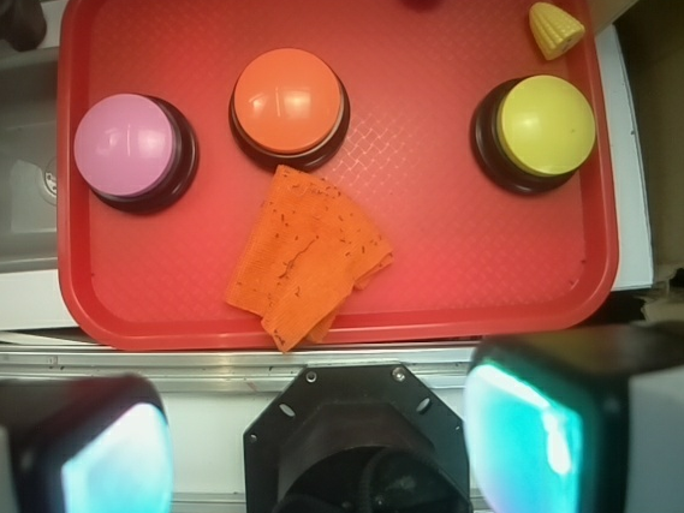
distance the orange cloth at x=305, y=257 to the surface at x=31, y=273: 21 centimeters
orange button position in the image: x=290, y=100
